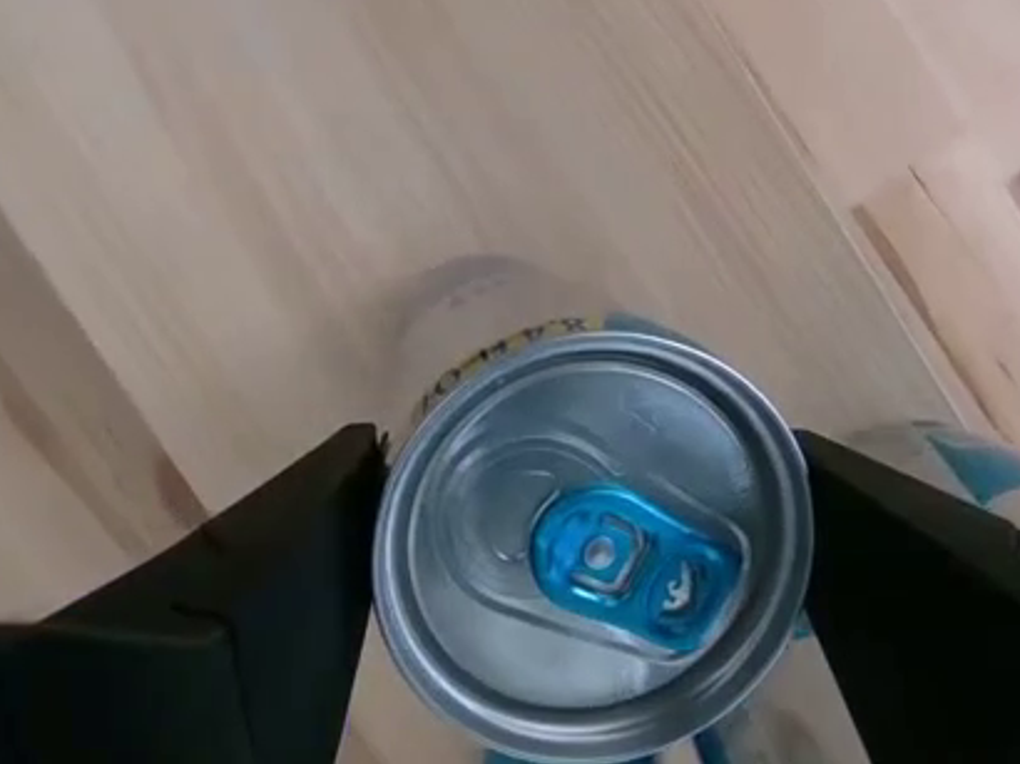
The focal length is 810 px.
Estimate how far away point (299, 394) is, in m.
0.229
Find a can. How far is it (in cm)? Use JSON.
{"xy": [595, 548], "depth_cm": 9.1}
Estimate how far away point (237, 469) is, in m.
0.231
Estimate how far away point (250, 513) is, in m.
0.077
